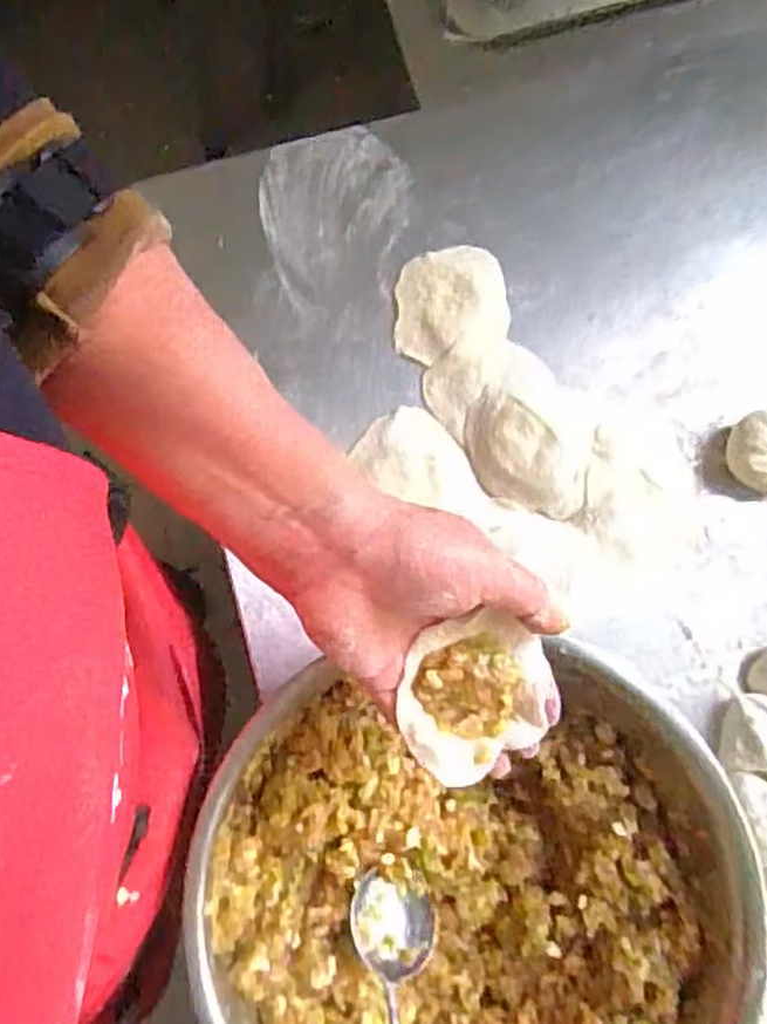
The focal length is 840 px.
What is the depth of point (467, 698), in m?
0.351
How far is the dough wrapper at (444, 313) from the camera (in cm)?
52.3
